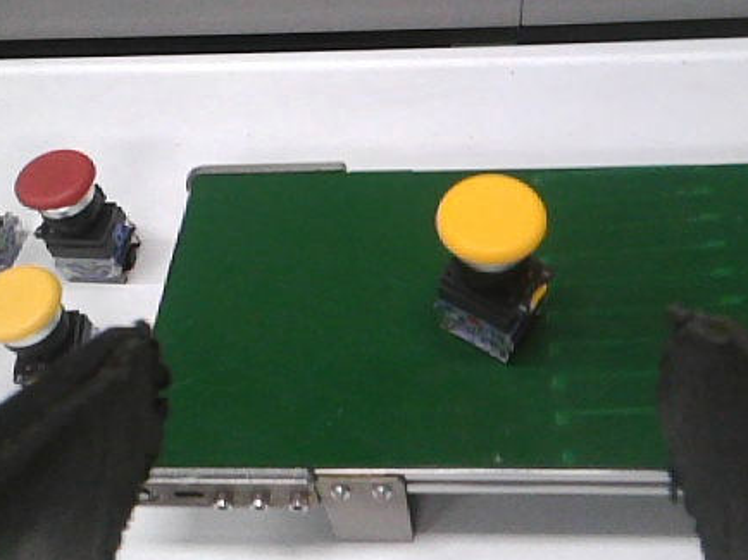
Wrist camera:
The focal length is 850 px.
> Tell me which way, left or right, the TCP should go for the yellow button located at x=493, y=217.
Right
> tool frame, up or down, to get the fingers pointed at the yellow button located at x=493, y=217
Down
